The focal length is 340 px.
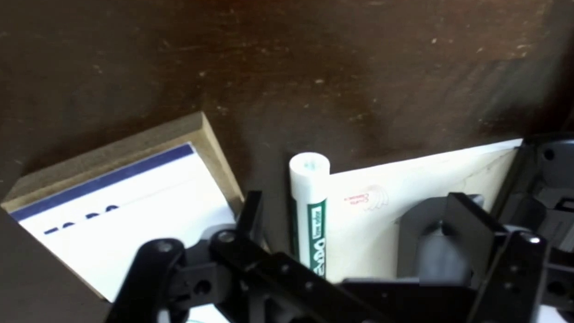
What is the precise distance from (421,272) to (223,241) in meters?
0.121

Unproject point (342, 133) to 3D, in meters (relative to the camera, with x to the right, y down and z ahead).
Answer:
(0.027, -0.014, 0.167)

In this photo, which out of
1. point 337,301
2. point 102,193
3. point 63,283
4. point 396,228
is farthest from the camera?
point 396,228

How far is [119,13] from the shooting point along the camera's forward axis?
11.8 centimetres

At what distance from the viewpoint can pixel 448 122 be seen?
17.9cm

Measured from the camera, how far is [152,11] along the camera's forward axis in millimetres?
120

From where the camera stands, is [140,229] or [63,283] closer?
[140,229]

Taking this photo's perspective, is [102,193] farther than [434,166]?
No

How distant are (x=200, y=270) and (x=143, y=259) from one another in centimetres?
1.8

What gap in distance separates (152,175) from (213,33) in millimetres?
59

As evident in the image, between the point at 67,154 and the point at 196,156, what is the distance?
5.7 cm

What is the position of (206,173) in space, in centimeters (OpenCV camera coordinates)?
(-3.2, 0.5, 13.5)

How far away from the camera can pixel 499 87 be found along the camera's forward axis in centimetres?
17.5

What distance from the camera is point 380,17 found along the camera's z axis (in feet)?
0.461

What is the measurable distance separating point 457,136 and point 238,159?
0.392 feet

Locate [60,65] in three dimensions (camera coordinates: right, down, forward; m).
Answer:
(-0.081, -0.034, 0.122)

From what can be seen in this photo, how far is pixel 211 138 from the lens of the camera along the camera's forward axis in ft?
0.450

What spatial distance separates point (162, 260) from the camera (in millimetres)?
100

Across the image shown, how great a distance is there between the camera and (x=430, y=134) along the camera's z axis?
0.181m

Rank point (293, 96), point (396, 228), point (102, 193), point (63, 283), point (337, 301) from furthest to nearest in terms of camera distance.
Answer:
point (396, 228) → point (63, 283) → point (293, 96) → point (102, 193) → point (337, 301)

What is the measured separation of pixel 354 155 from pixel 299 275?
10.0cm

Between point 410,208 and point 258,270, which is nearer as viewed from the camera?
point 258,270

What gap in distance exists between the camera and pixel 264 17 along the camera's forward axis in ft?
0.426
